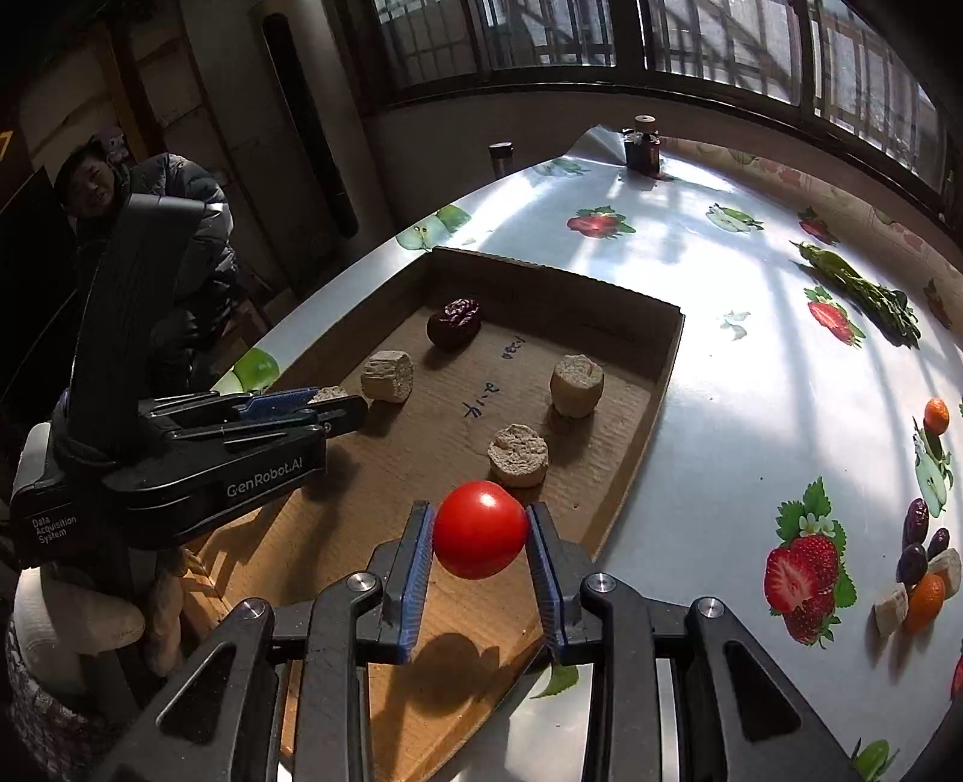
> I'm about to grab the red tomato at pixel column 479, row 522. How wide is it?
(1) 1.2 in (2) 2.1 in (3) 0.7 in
1
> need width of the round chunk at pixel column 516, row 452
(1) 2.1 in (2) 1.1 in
2
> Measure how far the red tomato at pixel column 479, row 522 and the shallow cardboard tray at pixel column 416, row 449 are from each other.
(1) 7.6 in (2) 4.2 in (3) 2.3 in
2
